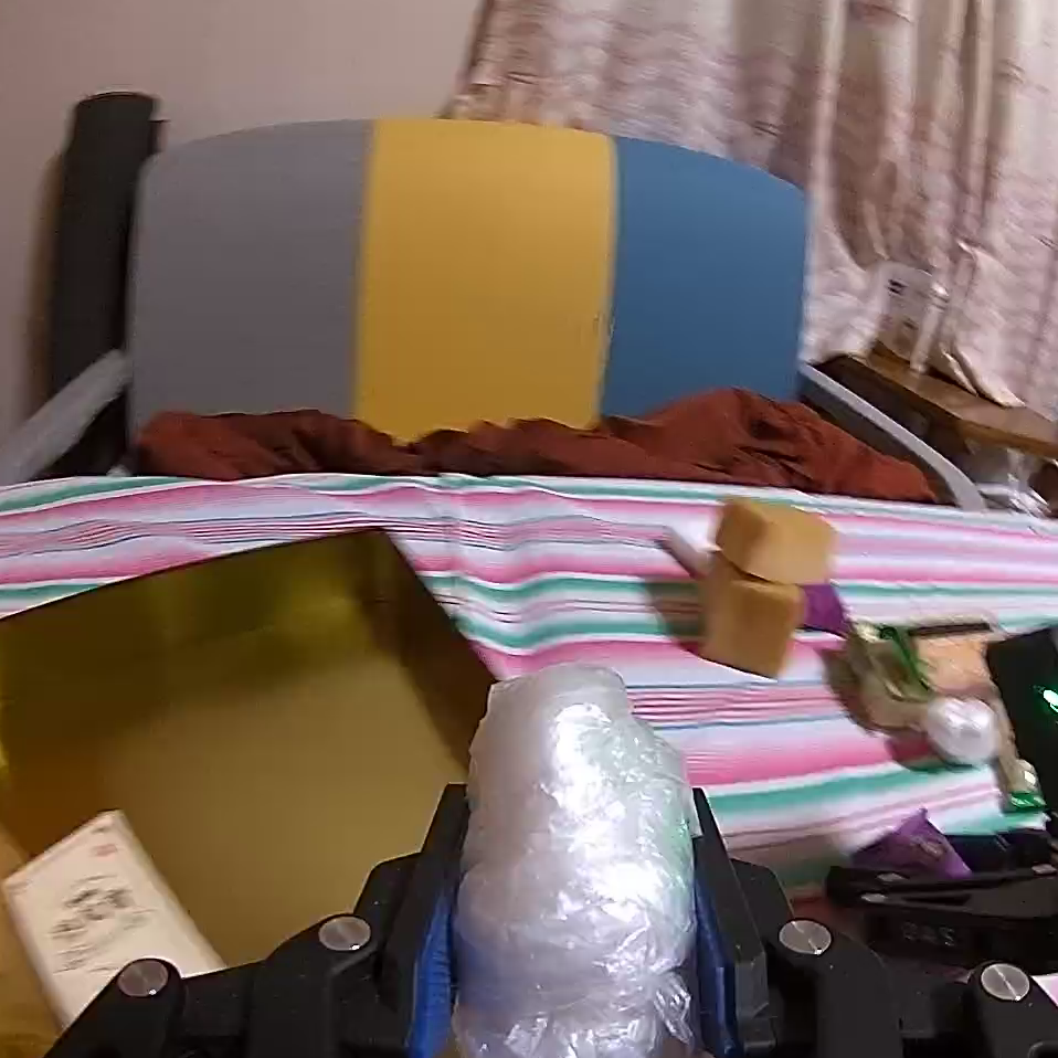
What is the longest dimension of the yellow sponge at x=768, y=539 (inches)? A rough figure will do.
3 inches

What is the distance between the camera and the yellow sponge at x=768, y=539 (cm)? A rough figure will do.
36 centimeters

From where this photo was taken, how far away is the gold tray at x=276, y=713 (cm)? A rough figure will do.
31 centimeters

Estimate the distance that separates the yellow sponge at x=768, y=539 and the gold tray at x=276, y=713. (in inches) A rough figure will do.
11 inches

